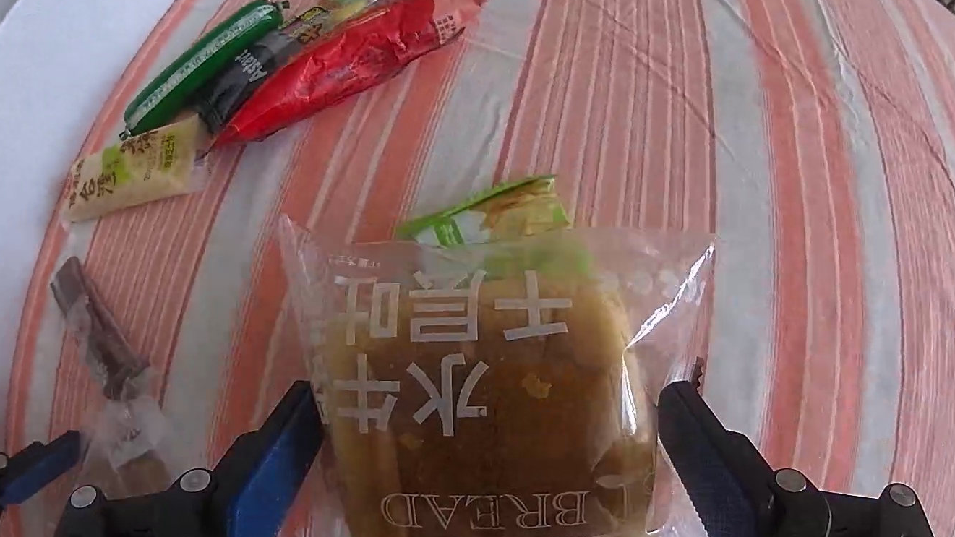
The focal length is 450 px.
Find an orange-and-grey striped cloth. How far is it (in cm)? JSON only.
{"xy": [705, 63], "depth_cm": 17.2}
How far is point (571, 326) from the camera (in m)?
0.093
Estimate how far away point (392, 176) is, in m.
0.157
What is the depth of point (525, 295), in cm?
9.5
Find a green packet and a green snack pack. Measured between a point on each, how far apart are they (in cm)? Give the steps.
Green packet: pixel (521, 207), depth ≈ 14.0 cm
Green snack pack: pixel (163, 99), depth ≈ 15.6 cm
Gap in the image plane ≈ 17.2 cm
Depth gap = 15.6 - 14.0 = 1.6 cm
Distance = √(gap in the image plane² + depth gap²) = √(17.2² + 1.6²) = 17.3 cm
